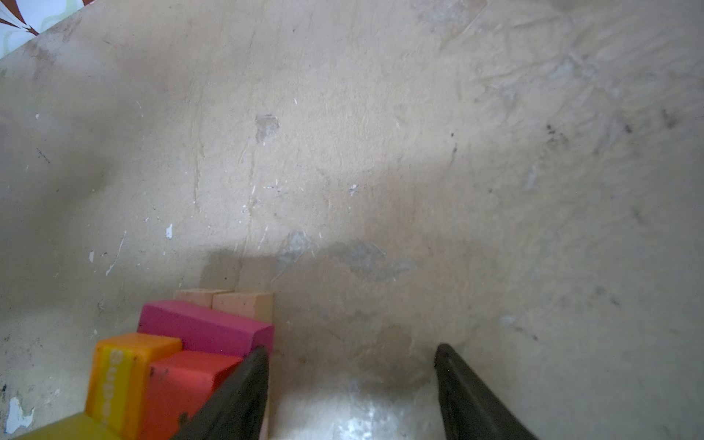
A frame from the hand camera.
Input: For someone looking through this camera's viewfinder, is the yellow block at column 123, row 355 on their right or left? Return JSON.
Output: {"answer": "left"}
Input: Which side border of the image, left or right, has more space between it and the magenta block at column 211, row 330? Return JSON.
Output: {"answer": "right"}
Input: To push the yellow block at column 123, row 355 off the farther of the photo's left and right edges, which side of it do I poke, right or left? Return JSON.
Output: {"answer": "left"}
